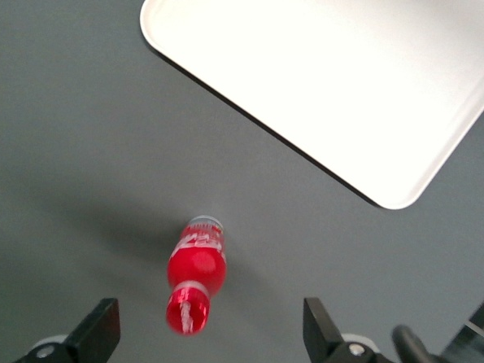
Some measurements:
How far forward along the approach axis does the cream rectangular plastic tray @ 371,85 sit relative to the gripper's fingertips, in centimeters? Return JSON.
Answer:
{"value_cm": 20.9}
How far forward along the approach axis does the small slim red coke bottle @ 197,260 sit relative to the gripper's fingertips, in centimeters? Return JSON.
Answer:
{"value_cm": 8.4}
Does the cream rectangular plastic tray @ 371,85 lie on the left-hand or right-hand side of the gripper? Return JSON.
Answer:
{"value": "right"}
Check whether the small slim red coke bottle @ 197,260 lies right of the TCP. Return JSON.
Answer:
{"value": false}
